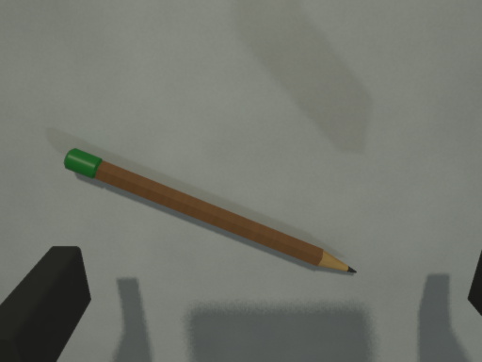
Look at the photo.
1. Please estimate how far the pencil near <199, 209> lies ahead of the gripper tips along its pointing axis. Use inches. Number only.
1.1
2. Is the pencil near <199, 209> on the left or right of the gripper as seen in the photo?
left
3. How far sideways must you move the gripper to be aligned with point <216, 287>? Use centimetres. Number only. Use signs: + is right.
-2.1
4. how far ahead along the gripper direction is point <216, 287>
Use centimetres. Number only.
3.4
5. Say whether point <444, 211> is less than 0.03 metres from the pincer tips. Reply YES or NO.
NO.
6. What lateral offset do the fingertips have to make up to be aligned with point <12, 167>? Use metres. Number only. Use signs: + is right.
-0.093
